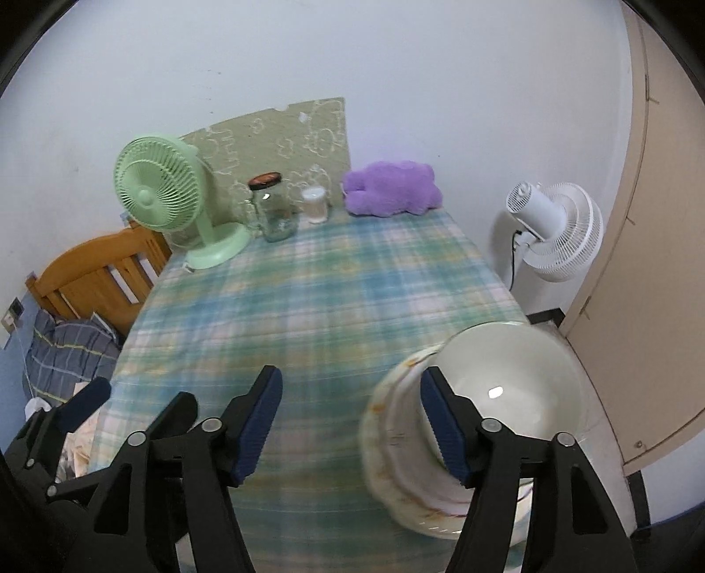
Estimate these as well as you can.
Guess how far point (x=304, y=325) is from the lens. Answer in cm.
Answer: approximately 38.6 centimetres
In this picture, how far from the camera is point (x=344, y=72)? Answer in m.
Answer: approximately 0.427 metres
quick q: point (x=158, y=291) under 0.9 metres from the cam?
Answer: yep
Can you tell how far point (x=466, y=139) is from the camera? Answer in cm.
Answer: approximately 55.3 centimetres
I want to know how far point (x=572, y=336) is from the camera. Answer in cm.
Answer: approximately 102.3 centimetres
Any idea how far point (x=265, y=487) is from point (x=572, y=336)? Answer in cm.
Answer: approximately 144.5 centimetres
